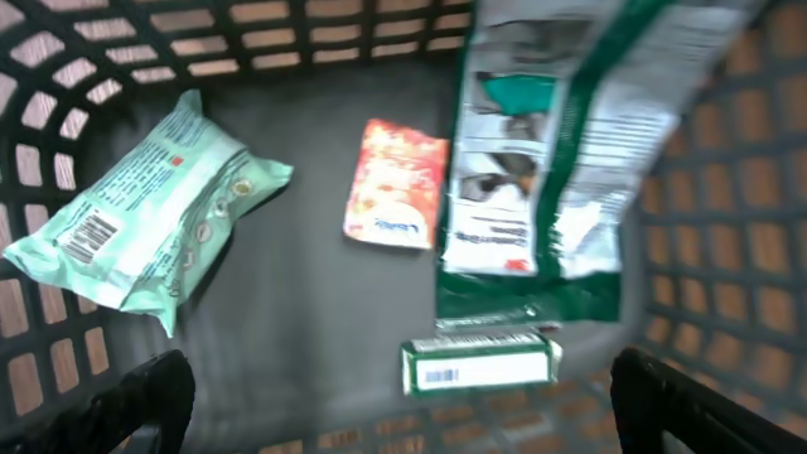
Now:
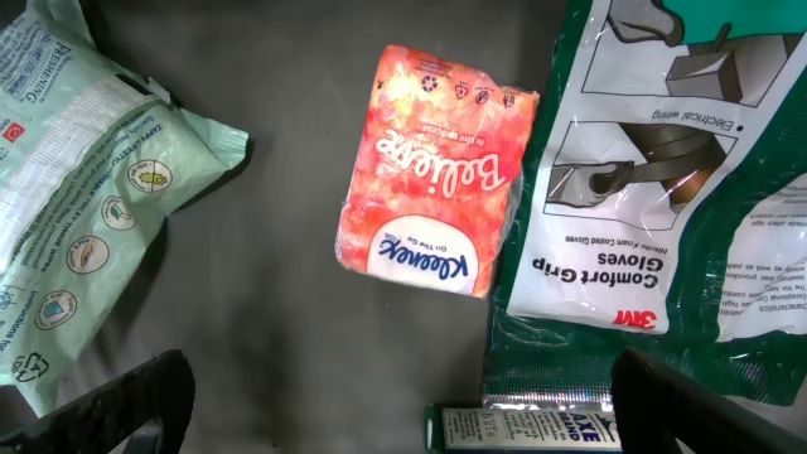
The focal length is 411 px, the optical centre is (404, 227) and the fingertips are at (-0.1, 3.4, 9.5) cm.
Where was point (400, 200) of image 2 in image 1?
[381, 194]
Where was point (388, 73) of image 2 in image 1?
[372, 132]
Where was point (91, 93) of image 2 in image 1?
[219, 141]
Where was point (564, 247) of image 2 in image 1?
[471, 223]
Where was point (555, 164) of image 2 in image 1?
[460, 177]
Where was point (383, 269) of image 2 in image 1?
[374, 234]
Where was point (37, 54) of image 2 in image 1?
[190, 124]
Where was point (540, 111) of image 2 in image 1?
[448, 148]
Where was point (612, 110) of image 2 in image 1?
[482, 146]
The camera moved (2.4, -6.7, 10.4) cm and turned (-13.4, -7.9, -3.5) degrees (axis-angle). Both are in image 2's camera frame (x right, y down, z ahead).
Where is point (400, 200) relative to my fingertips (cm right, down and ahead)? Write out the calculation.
Same point in image 1: (381, 194)
Lens distortion: small
Without the rotation = (381, 194) rotated by (13.4, 7.9, 3.5) degrees = (443, 94)
Shift in y = 94 - 200 = -106 px
Pixels from centre = 94 - 227 = -133 px
Depth = (focal length × move down - pixels from centre × move ahead) / shift = (411 × (-6.7) - (-133) × 10.4) / (-106) = (-2753.7 - (-1383.2)) / (-106) = -1370.5 / (-106) = 12.9 cm
Right of the camera = (x - centre x) × depth / focal length = (400 - 404) × 12.9 / 411 = -0.1 cm
Down from the camera = (y - centre y) × depth / focal length = (200 - 227) × 12.9 / 411 = -0.8 cm
From the fingertips = (right, down, depth) - fingertips = (-0.1, -0.8, 12.9) - (-0.1, 3.4, 9.5) = (0.0, -4.2, 3.4) cm
Between the fingers? no
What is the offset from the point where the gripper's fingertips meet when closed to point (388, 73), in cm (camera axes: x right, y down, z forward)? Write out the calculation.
Same point in image 1: (372, 132)
Lens distortion: small
Without the rotation = (372, 132) rotated by (13.4, 7.9, 3.5) degrees = (438, 23)
Shift in x = 438 - 388 = 50 px
Pixels from centre = 438 - 404 = 34 px
Depth = (focal length × move right - pixels from centre × move ahead) / shift = (411 × 2.4 - 34 × 10.4) / 50 = (986.4 - 353.6) / 50 = 632.8 / 50 = 12.7 cm
Right of the camera = (x - centre x) × depth / focal length = (388 - 404) × 12.7 / 411 = -0.5 cm
Down from the camera = (y - centre y) × depth / focal length = (73 - 227) × 12.7 / 411 = -4.8 cm
From the fingertips = (right, down, depth) - fingertips = (-0.5, -4.8, 12.7) - (-0.1, 3.4, 9.5) = (-0.4, -8.2, 3.2) cm
Between the fingers? no
